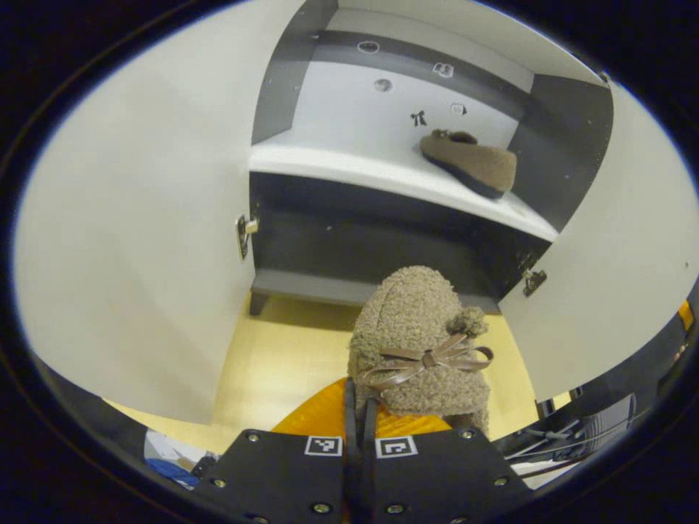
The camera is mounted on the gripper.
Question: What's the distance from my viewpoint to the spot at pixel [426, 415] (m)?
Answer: 0.081 m

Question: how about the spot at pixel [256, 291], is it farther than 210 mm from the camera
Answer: Yep

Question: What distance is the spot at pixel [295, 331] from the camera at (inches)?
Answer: 15.1 in

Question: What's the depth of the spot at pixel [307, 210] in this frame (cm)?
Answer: 45.6 cm

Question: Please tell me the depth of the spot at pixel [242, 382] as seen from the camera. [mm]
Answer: 288 mm

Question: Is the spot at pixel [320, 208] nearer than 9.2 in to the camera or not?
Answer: Nope

